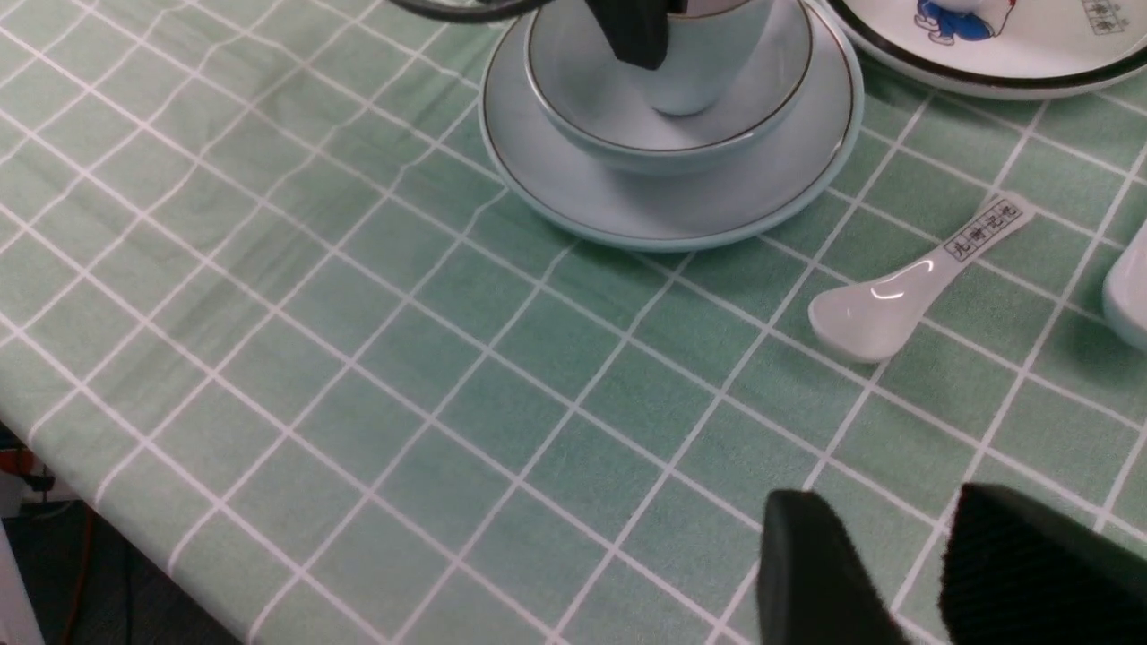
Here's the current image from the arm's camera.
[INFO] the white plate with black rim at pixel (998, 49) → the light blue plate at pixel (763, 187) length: 14.9 cm.
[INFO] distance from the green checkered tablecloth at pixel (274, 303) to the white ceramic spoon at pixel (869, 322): 26.8 cm.
